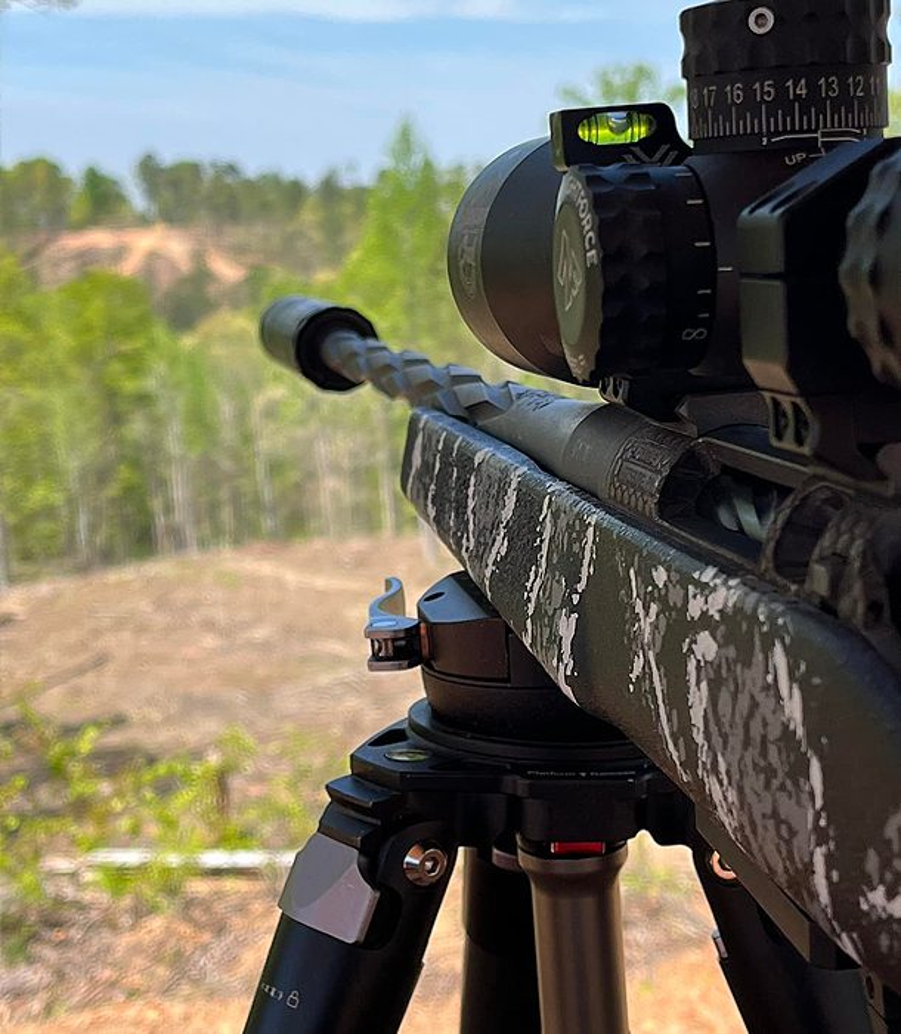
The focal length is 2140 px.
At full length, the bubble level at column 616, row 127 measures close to 1.5 centimetres.
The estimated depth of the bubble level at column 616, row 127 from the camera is 41.6 centimetres.
